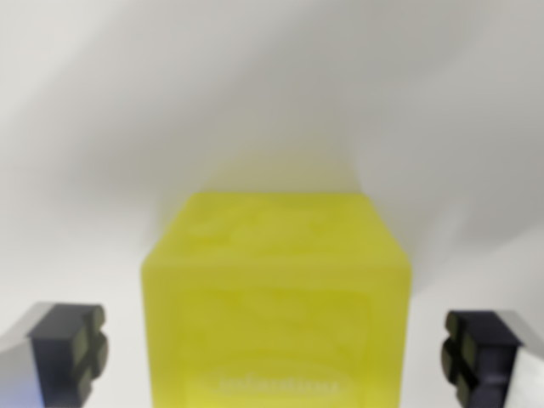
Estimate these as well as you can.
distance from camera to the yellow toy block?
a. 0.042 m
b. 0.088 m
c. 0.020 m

b

